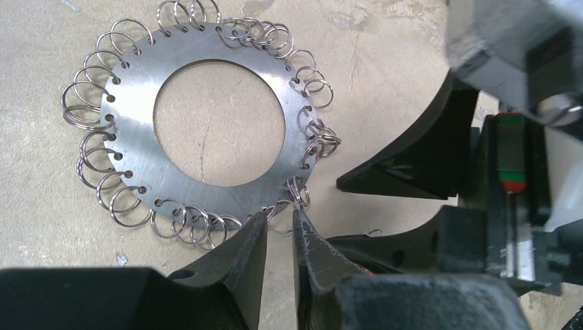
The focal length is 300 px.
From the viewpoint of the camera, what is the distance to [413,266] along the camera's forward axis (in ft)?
0.378

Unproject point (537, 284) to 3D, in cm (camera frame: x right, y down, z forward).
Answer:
(6.8, 3.3, 8.2)

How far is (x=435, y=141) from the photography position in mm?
144

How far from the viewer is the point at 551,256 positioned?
8.6 centimetres

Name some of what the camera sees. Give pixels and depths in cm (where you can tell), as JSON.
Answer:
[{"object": "keyring", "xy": [130, 152]}, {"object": "table", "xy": [41, 227], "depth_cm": 14.8}]

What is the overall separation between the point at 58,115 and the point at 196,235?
10.0cm

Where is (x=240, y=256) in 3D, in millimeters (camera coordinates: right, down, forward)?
(-16, 26, 87)

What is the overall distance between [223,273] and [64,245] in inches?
5.08

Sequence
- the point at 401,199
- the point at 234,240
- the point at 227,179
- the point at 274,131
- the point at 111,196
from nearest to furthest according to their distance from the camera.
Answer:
the point at 234,240 → the point at 111,196 → the point at 227,179 → the point at 274,131 → the point at 401,199

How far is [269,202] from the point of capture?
199 mm

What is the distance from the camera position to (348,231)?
0.221 meters

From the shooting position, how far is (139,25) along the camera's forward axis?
0.605 ft

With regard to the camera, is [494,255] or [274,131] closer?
[494,255]

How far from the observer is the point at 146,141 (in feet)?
0.571

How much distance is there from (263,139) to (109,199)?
9.9 cm

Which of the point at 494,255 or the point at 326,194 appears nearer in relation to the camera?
the point at 494,255

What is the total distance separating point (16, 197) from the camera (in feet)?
0.478

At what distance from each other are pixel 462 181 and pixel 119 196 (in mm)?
190
